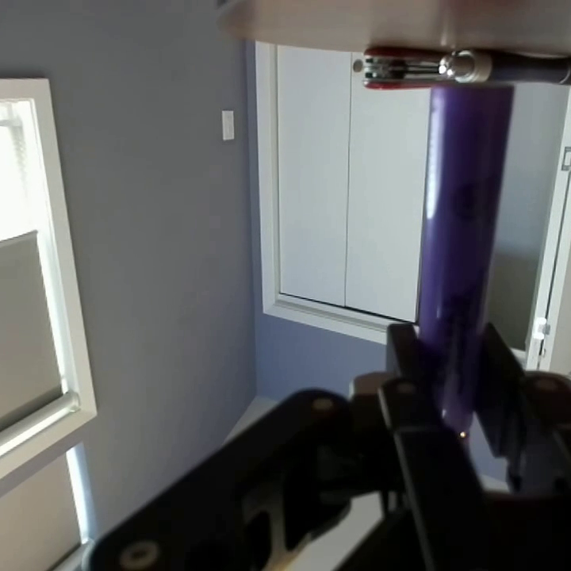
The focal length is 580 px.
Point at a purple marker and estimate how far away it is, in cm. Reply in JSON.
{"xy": [472, 109], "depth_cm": 11.7}
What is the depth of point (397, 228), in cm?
242.0
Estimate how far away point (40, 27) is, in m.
1.609
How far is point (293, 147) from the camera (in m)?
2.527
